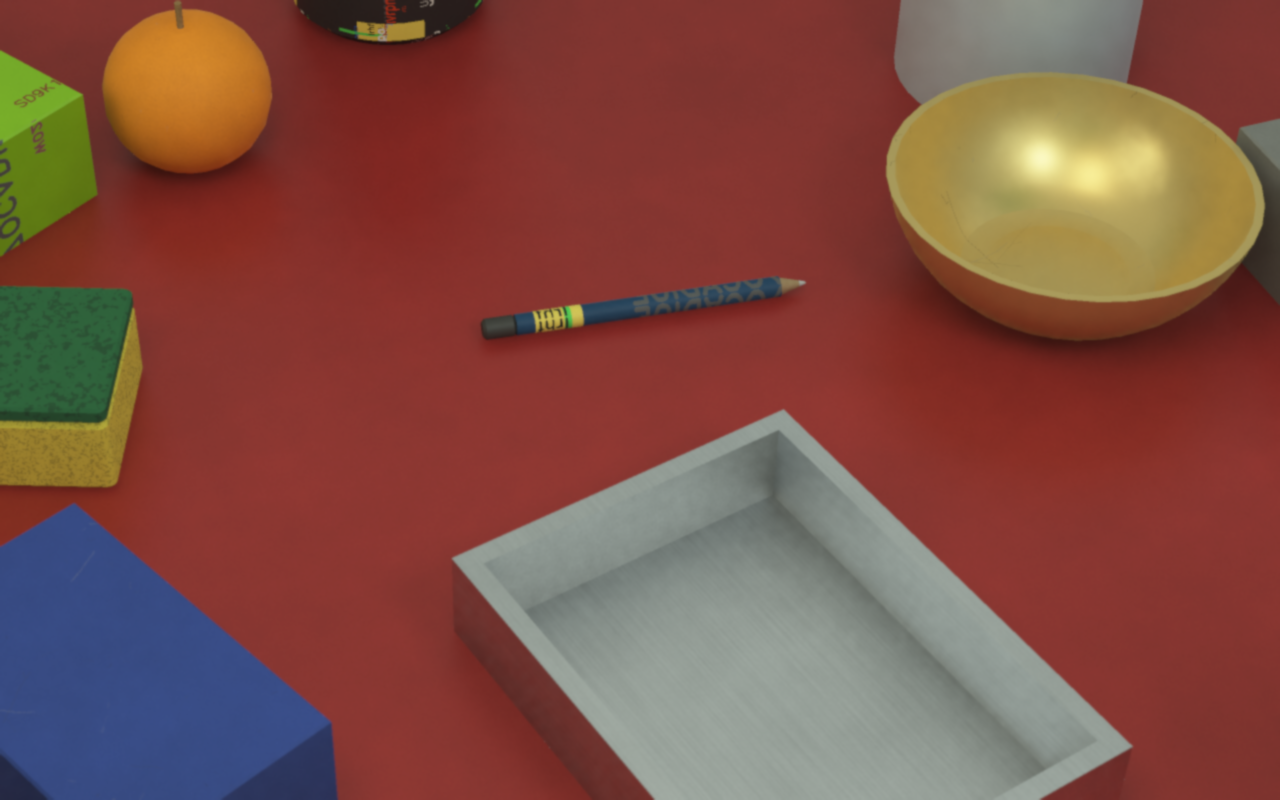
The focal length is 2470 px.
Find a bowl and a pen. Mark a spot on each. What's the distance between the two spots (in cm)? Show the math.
Bowl: pixel (1072, 202), depth ≈ 89.9 cm
Pen: pixel (636, 307), depth ≈ 84.9 cm
Difference in the image plane ≈ 16.4 cm
Depth difference = 89.9 - 84.9 = 5.0 cm
Distance = √(difference in the image plane² + depth difference²) = √(16.4² + 5.0²) = 17.1 cm
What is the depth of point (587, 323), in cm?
84.7
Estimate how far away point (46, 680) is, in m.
0.657
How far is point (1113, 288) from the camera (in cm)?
86.8
